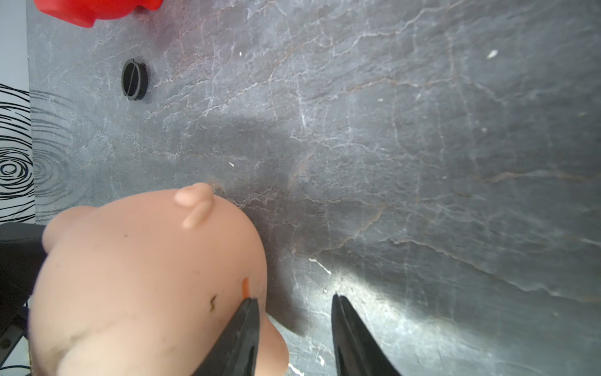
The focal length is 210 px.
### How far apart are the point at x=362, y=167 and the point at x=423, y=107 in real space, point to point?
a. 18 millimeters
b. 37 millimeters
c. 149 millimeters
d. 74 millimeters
b

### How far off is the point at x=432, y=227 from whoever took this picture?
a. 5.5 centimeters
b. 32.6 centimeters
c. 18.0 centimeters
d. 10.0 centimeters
d

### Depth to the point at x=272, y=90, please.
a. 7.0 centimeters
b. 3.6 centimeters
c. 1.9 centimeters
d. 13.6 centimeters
d

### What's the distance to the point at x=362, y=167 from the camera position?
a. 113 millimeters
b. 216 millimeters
a

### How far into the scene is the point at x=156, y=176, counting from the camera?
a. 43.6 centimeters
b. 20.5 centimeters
b

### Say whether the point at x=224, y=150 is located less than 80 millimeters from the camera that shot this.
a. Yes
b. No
b

